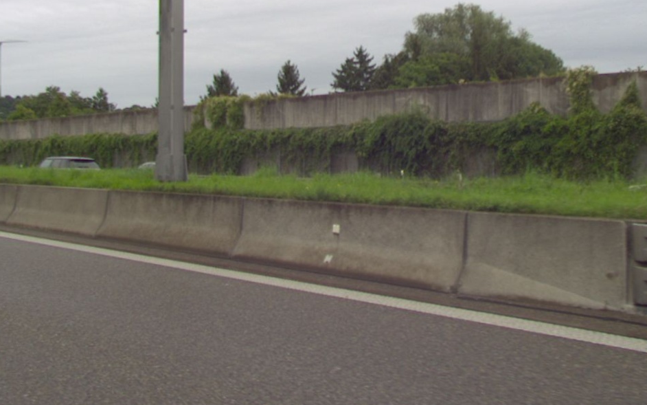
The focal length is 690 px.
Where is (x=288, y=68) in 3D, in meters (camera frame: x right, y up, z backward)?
(-3.82, 13.98, -72.89)

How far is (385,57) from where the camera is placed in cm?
6665

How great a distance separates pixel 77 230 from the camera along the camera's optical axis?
39.1 ft

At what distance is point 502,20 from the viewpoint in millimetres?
70889

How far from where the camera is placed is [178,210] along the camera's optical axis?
10.3 m

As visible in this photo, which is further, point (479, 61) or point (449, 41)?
point (449, 41)

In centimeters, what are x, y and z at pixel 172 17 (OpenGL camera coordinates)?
(-299, 356, -1337)

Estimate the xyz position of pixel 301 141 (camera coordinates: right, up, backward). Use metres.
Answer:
(-1.51, 4.21, -47.90)

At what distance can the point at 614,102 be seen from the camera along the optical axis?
34762mm

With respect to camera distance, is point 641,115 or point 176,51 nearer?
point 176,51

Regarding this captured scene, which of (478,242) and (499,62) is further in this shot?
(499,62)

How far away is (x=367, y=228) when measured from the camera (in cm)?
787

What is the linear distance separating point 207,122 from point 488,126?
25622 mm

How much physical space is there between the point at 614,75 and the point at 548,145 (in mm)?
4835

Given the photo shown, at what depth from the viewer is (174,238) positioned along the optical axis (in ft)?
33.2

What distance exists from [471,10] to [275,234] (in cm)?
6688

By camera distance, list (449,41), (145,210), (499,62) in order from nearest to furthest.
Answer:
1. (145,210)
2. (499,62)
3. (449,41)

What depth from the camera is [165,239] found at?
1026 cm

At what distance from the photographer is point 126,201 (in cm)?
1129

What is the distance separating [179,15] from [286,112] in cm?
3716

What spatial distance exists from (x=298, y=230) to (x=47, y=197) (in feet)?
22.2

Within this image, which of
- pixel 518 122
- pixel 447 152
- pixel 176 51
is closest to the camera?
pixel 176 51

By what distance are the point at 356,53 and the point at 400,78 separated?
24.8 feet
